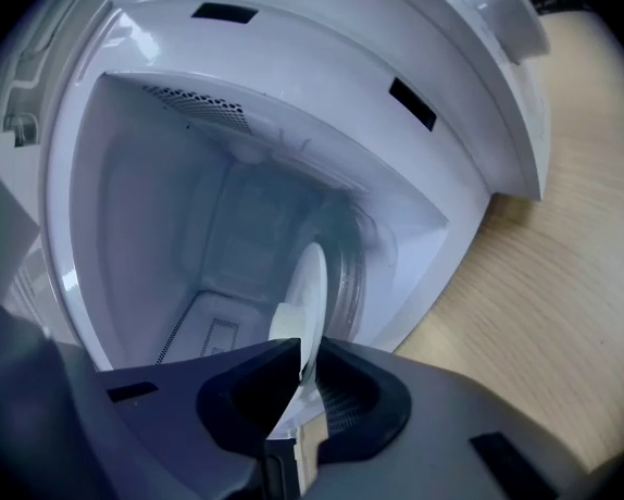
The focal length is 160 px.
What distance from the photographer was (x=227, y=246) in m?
0.300

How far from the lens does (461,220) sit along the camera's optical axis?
0.225 ft

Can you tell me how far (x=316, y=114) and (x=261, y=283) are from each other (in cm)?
33.7

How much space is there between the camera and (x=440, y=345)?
0.282 feet

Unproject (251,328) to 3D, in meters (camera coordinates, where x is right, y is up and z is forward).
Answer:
(-0.124, -0.162, 0.305)

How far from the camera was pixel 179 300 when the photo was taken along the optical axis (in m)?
0.236

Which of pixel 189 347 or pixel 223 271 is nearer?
pixel 189 347

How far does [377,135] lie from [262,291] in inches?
13.97

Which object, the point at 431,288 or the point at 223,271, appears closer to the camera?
the point at 431,288

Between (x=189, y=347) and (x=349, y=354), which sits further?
(x=189, y=347)

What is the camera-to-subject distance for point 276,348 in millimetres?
78

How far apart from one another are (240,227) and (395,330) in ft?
0.955

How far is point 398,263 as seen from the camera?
9.9 cm

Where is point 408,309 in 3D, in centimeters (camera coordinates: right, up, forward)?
(5.8, -3.5, 8.7)

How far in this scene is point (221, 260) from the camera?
306mm

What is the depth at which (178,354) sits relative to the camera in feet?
0.561

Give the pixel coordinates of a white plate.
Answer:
[311,287]

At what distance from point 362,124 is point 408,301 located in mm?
91
